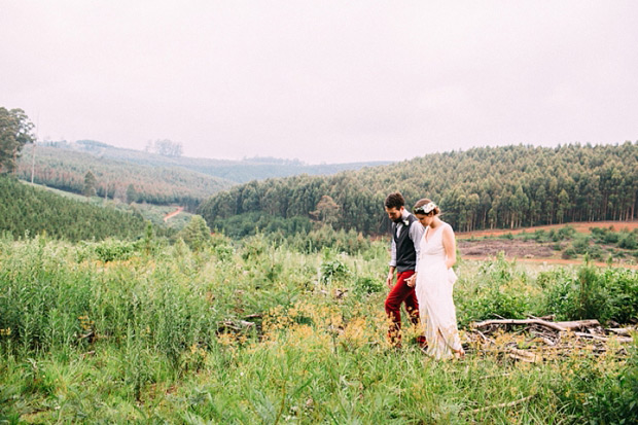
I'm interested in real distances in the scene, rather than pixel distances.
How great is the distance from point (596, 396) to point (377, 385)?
167 cm

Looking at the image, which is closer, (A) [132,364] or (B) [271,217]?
(A) [132,364]

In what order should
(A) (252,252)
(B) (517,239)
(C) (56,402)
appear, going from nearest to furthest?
(C) (56,402) < (A) (252,252) < (B) (517,239)

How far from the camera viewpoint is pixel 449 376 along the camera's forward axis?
317 cm

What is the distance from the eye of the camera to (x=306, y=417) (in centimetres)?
262

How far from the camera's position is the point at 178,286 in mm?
4832

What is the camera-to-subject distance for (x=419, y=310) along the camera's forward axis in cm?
440

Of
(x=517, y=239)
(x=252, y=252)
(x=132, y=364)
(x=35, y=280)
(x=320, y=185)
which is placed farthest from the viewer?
(x=320, y=185)

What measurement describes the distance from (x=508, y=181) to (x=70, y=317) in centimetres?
7078

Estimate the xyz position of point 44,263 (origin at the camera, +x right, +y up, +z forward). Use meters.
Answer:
(-4.21, -0.79, 5.21)

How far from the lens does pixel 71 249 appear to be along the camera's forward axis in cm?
906

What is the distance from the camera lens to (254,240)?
8.16 metres

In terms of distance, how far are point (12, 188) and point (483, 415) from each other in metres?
63.8

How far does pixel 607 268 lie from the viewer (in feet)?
22.4

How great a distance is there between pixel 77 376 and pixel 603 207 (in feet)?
241

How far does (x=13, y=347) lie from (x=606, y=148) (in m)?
93.4

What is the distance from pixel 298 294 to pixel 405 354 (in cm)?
252

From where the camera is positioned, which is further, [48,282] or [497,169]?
[497,169]

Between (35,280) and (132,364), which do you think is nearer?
(132,364)

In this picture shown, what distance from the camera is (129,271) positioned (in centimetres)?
566

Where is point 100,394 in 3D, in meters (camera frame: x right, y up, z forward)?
(-2.01, -1.68, 3.12)

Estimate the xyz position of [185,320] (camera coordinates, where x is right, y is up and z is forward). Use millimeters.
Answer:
(-1706, -1383, 4344)

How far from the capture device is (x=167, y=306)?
416 centimetres
